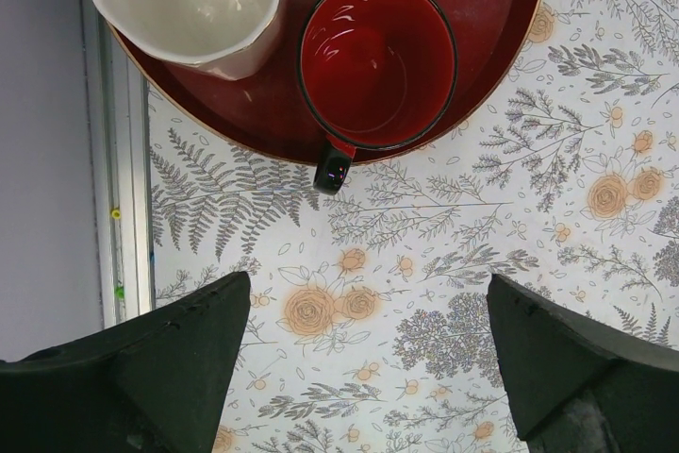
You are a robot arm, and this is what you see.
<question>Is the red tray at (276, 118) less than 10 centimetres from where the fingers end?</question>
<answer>No</answer>
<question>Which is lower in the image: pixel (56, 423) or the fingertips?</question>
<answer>Pixel (56, 423)</answer>
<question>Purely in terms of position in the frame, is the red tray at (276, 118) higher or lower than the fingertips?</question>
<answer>Higher</answer>
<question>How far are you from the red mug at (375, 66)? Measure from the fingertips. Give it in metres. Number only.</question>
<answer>0.200</answer>
